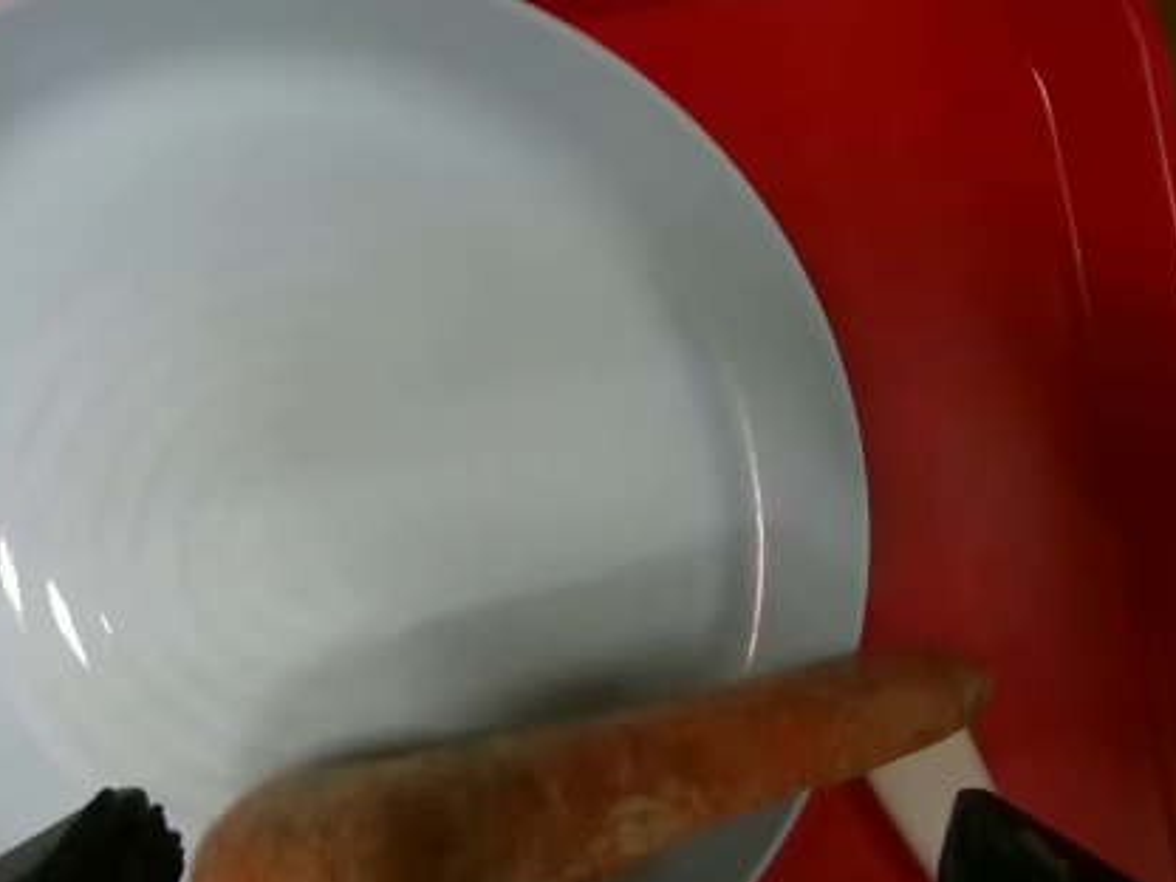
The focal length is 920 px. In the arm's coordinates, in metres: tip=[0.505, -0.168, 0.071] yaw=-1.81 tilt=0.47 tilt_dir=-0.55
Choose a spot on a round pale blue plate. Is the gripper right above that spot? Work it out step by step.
Round pale blue plate: at (278, 371)
Going straight down, the gripper lands at: (508, 732)
Error right in the image ≈ -0.038 m
Error up in the image ≈ 0.057 m
Image right, in the arm's axes = (cos(yaw), sin(yaw)) = (cos(-1.81), sin(-1.81)) = (-0.237, -0.972)
Image up, in the arm's axes = (-sin(yaw), cos(yaw)) = (0.972, -0.237)
Move = error right * image right + error up * image up = -0.038 * (-0.237, -0.972) + 0.057 * (0.972, -0.237) = (0.064, 0.023) m
Goal = tip + move = (0.505, -0.168) + (0.064, 0.023) = (0.569, -0.145) m
Distance to move = sqrt(0.064^2 + 0.023^2) = 0.068 m
Lined up (within 0.02 m)? 0.068 >= 0.02, so no
